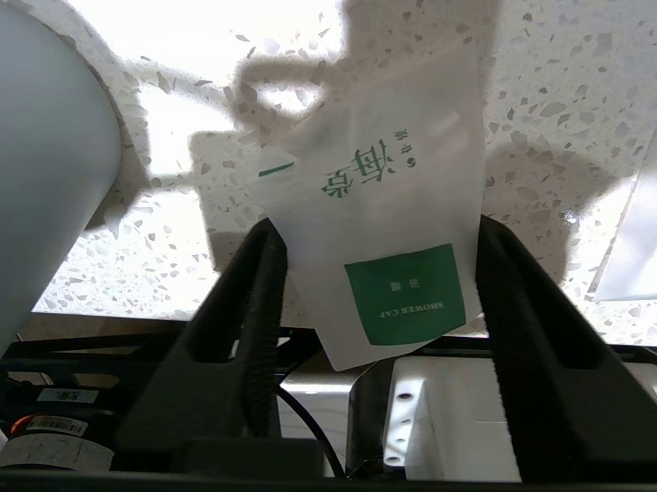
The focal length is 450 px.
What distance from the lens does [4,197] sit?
0.252 ft

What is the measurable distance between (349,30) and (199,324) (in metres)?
0.075

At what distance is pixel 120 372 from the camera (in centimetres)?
31.8

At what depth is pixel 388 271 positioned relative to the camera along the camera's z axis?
12.8 cm

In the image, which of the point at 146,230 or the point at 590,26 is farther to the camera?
the point at 146,230

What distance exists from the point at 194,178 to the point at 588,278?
5.18 inches

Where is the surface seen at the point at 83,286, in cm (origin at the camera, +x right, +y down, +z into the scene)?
(-8.8, 1.5, 16.3)

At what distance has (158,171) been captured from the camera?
13.1 centimetres

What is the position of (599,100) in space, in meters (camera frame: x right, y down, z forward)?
(0.069, -0.037, 0.111)

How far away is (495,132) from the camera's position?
11.8 centimetres

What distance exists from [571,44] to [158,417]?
0.118m

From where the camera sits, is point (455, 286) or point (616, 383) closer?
point (616, 383)

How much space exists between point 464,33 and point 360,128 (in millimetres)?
32

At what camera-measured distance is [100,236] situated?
0.147m

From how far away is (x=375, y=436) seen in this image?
0.361m

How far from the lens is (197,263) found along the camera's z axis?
0.153m

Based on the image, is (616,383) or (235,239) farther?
(235,239)

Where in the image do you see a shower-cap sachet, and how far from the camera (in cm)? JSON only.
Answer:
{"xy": [384, 232], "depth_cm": 12.2}
